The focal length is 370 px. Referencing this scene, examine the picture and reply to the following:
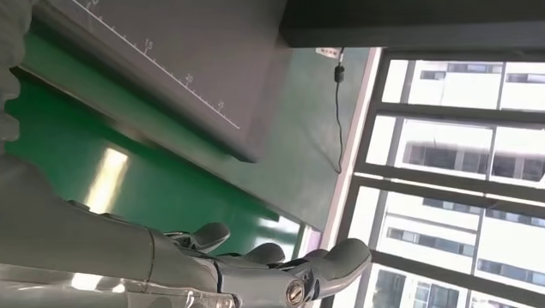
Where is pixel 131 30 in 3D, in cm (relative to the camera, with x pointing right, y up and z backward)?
(-9.0, 7.9, -23.6)

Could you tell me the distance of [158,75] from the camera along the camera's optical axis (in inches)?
10.30

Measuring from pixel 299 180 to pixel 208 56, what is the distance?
27.7 centimetres

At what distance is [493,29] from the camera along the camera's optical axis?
303mm

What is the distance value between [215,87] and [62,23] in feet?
0.43

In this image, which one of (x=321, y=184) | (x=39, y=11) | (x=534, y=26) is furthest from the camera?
(x=321, y=184)

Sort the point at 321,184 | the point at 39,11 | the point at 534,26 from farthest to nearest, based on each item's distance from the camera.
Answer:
the point at 321,184, the point at 534,26, the point at 39,11

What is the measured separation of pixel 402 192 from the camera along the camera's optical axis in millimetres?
2520

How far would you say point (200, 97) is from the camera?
300 mm

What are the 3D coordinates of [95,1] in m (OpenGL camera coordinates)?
(-0.102, 0.088, -0.213)

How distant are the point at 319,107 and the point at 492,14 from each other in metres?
0.27

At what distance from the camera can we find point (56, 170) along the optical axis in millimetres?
275

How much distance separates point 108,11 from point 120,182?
0.512 feet

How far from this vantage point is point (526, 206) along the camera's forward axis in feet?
7.27

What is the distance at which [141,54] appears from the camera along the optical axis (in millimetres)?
246

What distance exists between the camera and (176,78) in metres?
0.28

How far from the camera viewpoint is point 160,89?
26.6cm

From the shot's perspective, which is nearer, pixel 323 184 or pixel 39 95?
pixel 39 95

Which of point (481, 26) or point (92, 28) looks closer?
point (92, 28)

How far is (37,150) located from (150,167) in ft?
0.34

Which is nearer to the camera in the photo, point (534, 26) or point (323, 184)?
point (534, 26)

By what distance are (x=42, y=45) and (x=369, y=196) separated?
2542 mm

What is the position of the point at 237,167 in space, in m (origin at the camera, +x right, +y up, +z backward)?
(-0.039, -0.015, -0.405)
